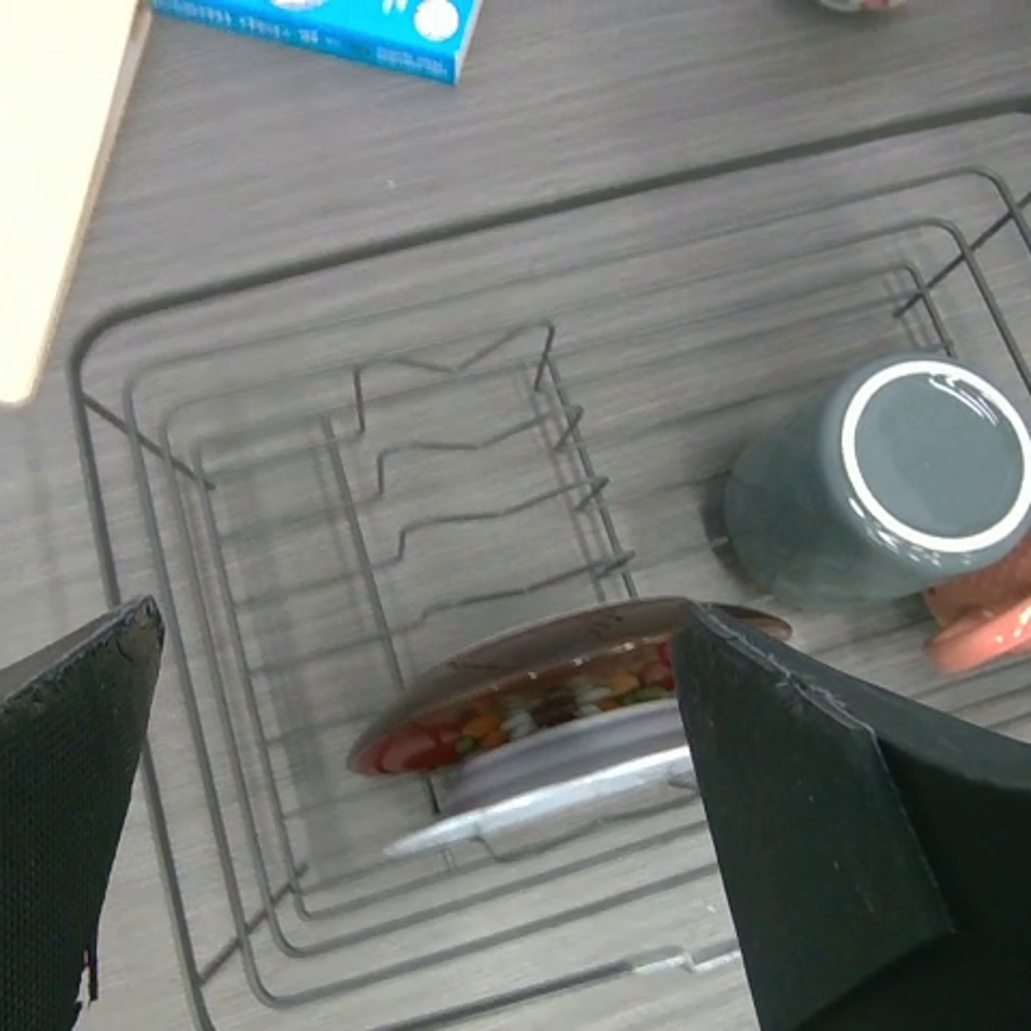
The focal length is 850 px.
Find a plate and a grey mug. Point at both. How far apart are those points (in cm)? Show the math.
Plate: at (544, 675), depth ≈ 24.6 cm
Grey mug: at (894, 488), depth ≈ 29.1 cm
Gap in the image plane ≈ 13.9 cm
Depth gap = 29.1 - 24.6 = 4.5 cm
Straight-line distance = sqrt(gap in the image plane^2 + depth gap^2) = sqrt(13.9^2 + 4.5^2) = 14.6 cm
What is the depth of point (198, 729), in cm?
35.9
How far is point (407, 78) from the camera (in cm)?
45.3
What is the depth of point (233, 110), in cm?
44.3
